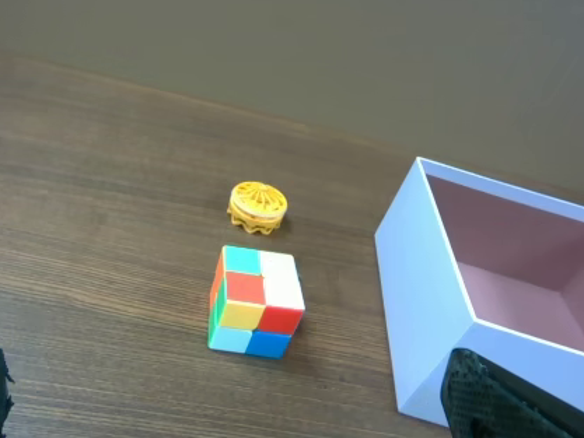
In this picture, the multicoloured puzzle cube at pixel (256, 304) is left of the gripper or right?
Right

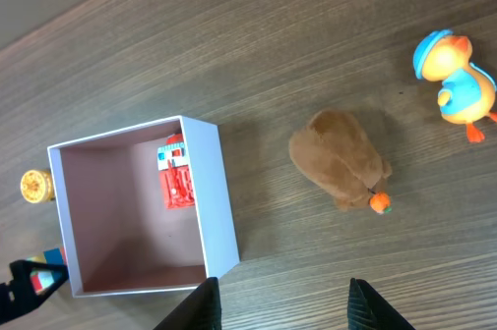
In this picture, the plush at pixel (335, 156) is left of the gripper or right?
Right

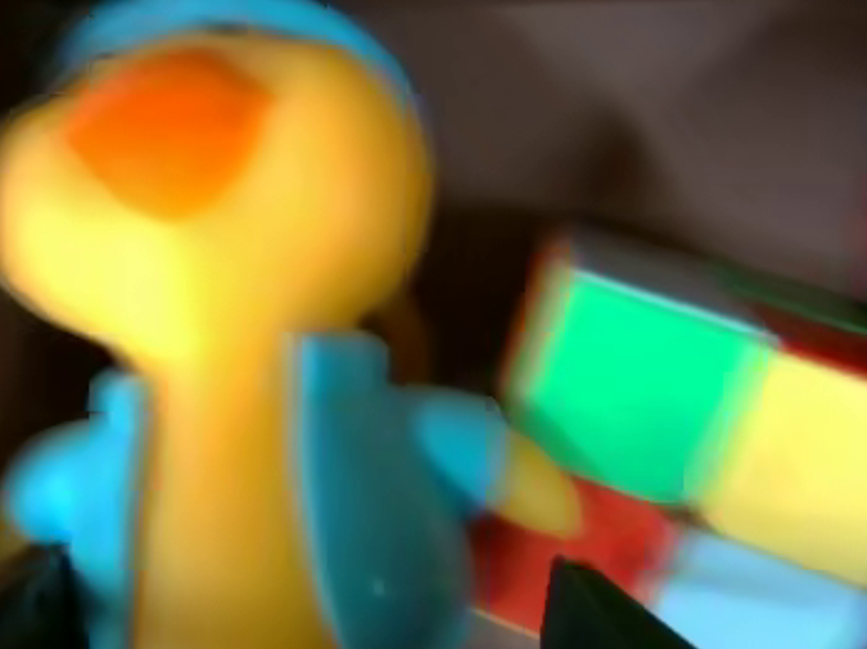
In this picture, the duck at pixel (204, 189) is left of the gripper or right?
Left

